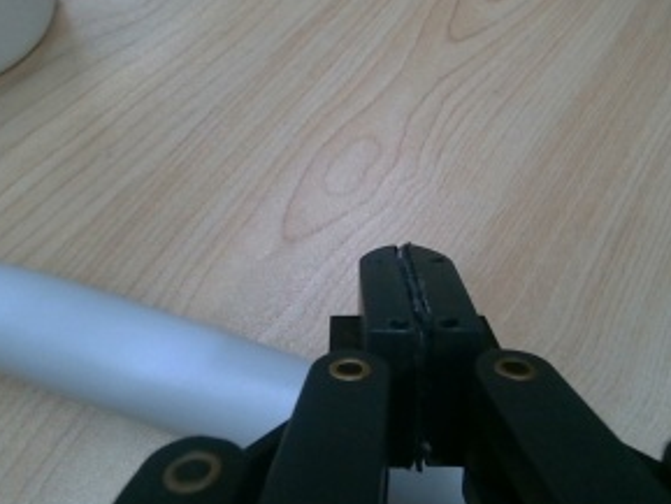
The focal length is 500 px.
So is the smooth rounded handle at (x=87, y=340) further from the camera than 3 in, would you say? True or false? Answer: true
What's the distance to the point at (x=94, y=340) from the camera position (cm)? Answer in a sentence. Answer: The point at (x=94, y=340) lies at roughly 11.0 cm from the camera.
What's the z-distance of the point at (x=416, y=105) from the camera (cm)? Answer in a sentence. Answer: The range from the camera to the point at (x=416, y=105) is 16.4 cm.
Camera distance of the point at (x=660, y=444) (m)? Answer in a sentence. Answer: From where the picture was taken, the point at (x=660, y=444) is about 0.125 m away.
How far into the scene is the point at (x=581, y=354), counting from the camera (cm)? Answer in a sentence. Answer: The estimated depth of the point at (x=581, y=354) from the camera is 13.3 cm.
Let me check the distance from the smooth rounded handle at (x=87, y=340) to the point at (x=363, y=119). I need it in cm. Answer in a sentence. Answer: The actual distance between the smooth rounded handle at (x=87, y=340) and the point at (x=363, y=119) is close to 10.1 cm.
